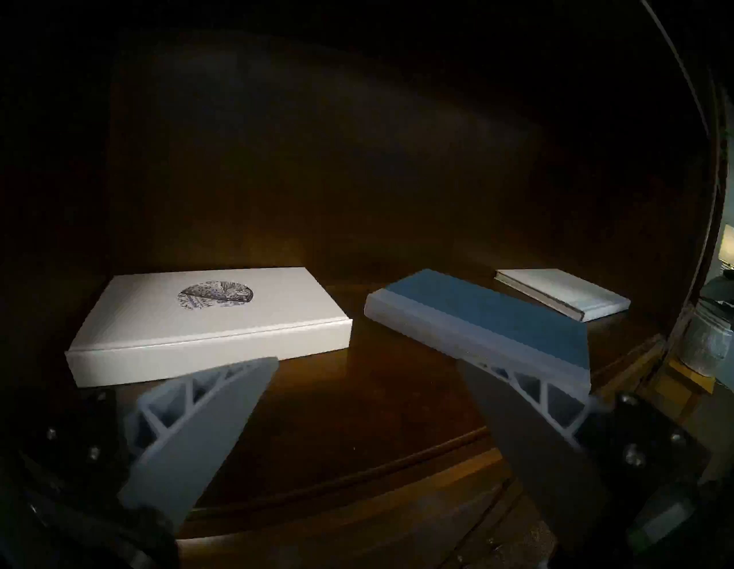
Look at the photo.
what is distance of the surface at (98, 218) to the camera
In cm, please. Number only. -> 25.0
Compute the norm of the vector from the surface at (363, 89) to the surface at (491, 257). In cm, please. Number only. -> 39.0
Let me check the distance from the surface at (210, 188) to the surface at (98, 218). In cm, please. Number only. -> 12.9
Please report the distance between the lens and the surface at (325, 75). In cm, please. Number only. -> 30.6
The surface at (503, 435) — depth, in cm? Number only. -> 7.9
